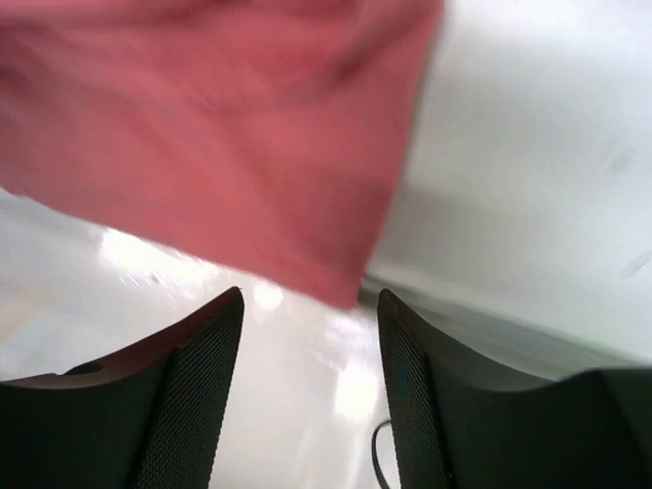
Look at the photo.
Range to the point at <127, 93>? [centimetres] The depth is 20.3 cm.
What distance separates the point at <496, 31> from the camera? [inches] Roughly 5.8 in.
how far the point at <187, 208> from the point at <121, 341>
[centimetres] It comes to 22.4 cm.
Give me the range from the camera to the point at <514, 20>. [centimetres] Roughly 14.5 cm.
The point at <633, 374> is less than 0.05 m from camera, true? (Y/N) Y
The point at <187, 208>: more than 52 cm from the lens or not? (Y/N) N
